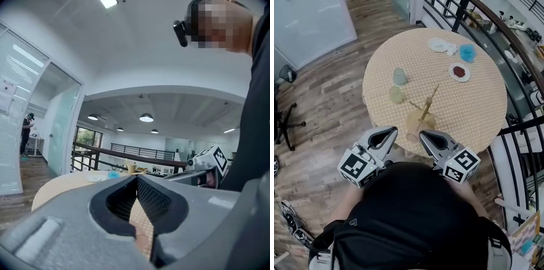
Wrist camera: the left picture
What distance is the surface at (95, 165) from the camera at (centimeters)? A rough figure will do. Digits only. 142
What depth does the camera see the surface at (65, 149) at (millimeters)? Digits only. 1415
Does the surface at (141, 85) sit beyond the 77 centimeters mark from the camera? yes
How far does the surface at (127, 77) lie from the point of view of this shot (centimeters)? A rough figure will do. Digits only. 148
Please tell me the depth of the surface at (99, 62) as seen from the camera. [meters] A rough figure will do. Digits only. 1.84
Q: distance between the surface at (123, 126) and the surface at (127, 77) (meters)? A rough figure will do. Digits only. 5.95
